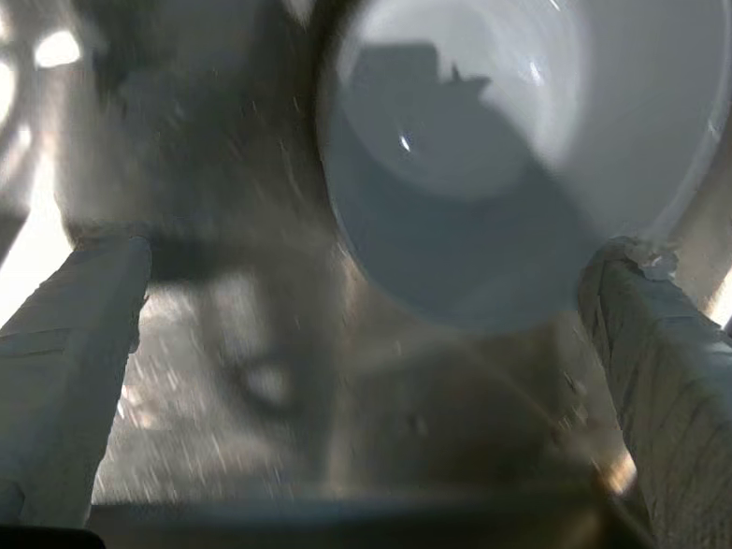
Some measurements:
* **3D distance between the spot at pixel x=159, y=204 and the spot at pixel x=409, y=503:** 17 cm
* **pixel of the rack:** no rack in this image
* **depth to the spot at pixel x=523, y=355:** 26 cm
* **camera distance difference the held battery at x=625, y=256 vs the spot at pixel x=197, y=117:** not in this picture
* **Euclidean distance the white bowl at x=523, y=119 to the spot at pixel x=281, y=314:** 11 cm
